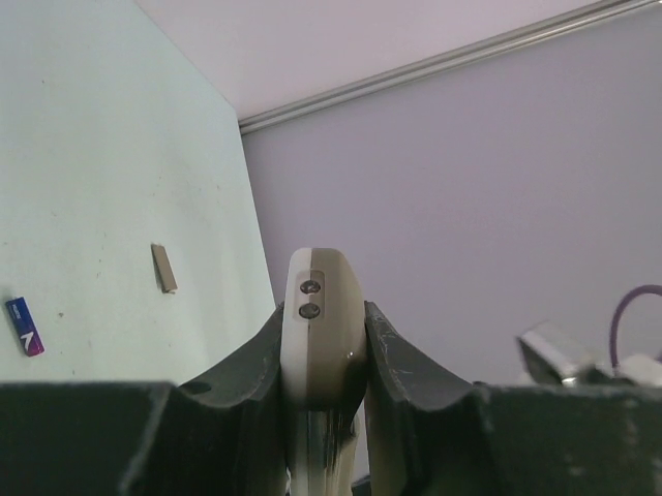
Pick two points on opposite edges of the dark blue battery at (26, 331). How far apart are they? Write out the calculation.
Actual size ~ 4.1 cm
Endpoints: (14, 300), (35, 354)
Size in the image = sqrt((35 - 14)**2 + (354 - 300)**2) = 58 px
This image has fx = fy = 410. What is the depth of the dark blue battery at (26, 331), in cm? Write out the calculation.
Depth = focal length * actual size / size in the image = 410 * 4.1 / 58 = 29.0 cm
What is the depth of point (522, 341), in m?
0.248
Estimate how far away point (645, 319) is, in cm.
74.6
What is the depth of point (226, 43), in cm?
68.3
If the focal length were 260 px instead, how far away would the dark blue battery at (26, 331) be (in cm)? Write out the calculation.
Depth = focal length * actual size / size in the image = 260 * 4.1 / 58 = 18.4 cm
